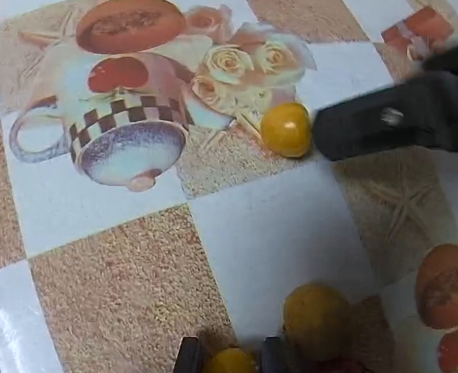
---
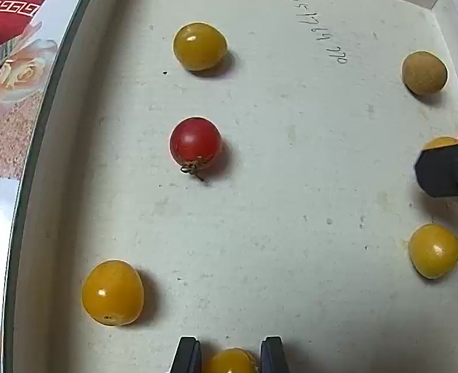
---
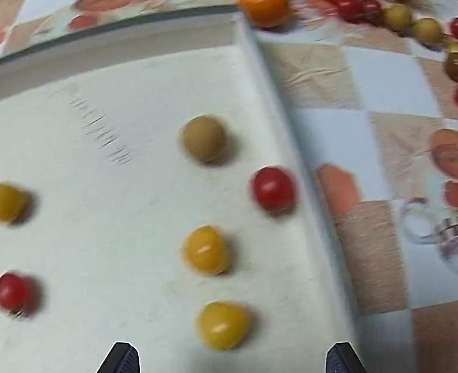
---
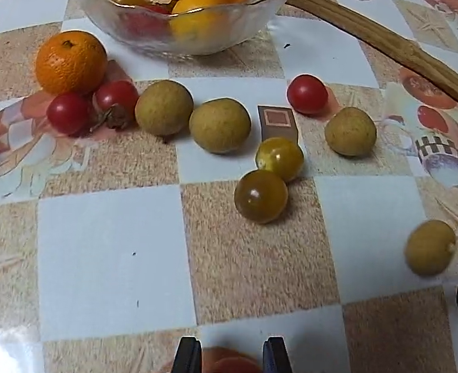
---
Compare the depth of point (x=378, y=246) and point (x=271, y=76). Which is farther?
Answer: point (x=271, y=76)
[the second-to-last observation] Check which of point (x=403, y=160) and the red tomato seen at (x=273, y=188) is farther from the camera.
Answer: point (x=403, y=160)
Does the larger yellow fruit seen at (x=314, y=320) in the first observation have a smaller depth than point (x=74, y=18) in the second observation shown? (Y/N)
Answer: Y
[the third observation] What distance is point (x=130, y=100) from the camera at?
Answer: 215 millimeters
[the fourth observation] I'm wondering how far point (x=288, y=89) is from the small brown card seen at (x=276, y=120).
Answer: 19 millimeters
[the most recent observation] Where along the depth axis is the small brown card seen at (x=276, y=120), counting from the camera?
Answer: 189 millimeters
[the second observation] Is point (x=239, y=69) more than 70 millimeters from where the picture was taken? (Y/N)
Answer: Y
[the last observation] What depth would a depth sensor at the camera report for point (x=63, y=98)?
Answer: 155 millimeters
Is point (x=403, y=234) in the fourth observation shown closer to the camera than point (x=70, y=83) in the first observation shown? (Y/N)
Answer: N
